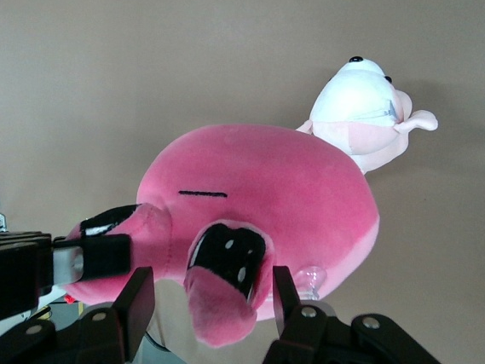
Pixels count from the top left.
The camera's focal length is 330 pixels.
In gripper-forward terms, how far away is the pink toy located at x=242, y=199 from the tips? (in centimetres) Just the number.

3.4

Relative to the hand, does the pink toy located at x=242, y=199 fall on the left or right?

right

